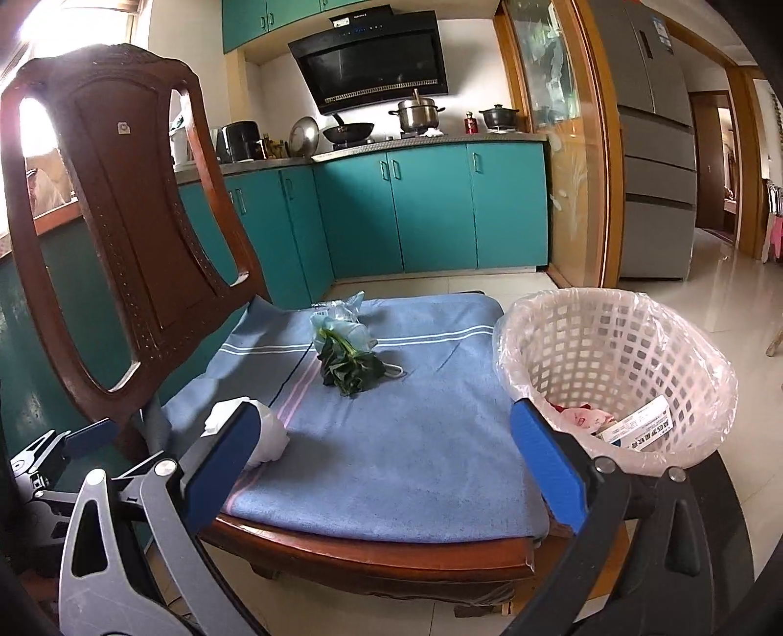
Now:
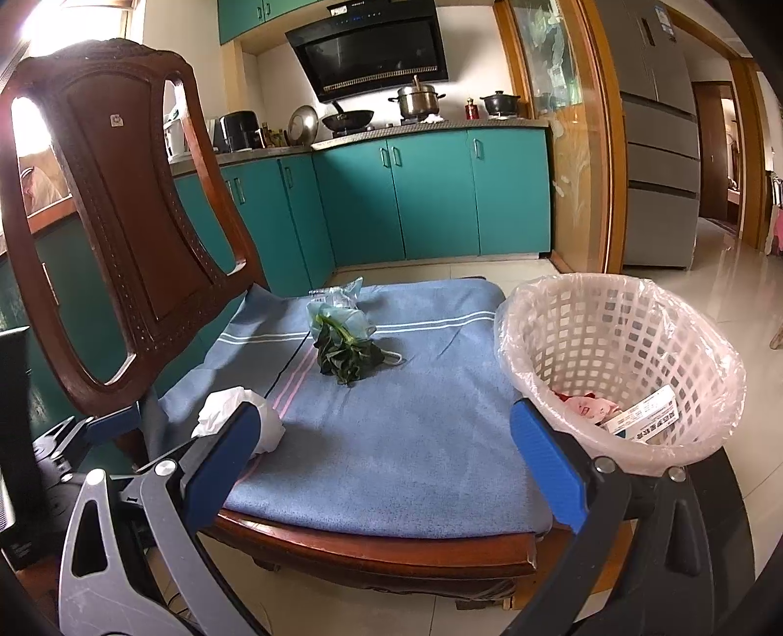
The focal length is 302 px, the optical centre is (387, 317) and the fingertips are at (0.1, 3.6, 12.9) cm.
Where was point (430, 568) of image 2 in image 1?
[433, 571]
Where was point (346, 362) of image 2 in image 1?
[349, 374]
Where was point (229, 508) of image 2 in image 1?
[234, 514]
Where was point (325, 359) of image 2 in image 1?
[328, 371]
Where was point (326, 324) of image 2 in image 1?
[329, 337]
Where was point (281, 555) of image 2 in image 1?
[285, 561]
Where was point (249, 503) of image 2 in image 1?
[255, 509]
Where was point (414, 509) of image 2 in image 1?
[417, 515]
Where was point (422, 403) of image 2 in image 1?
[423, 414]
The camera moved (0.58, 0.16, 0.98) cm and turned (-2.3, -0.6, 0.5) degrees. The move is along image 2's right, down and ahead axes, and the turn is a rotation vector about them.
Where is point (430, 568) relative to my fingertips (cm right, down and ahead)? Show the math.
In image 1: (433, 571)
Lens distortion: too large to triangulate
Estimated depth ~ 14.1 cm
Right of the camera ~ 2.7 cm
Down from the camera ~ 15.9 cm
From the fingertips = (right, down, depth) - fingertips = (2.7, 15.9, 14.1) - (0.1, 3.6, 12.9) = (2.6, 12.3, 1.2) cm
Is that point where the fingertips would close? no
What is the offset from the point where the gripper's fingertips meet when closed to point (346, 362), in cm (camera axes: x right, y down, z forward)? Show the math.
In image 1: (349, 374)
Lens distortion: small
Without the rotation = (349, 374) rotated by (2.3, 0.6, -0.5) degrees = (353, 362)
Shift in x = 353 - 346 = 7 px, too small to triangulate
Estimated depth ~ 31.0 cm
Right of the camera = (x - centre x) * depth / focal length = (346 - 387) * 31.0 / 302 = -4.2 cm
Down from the camera = (y - centre y) * depth / focal length = (362 - 317) * 31.0 / 302 = 4.6 cm
From the fingertips = (right, down, depth) - fingertips = (-4.2, 4.6, 31.0) - (0.1, 3.6, 12.9) = (-4.3, 1.0, 18.1) cm
Is that point where the fingertips would close? no
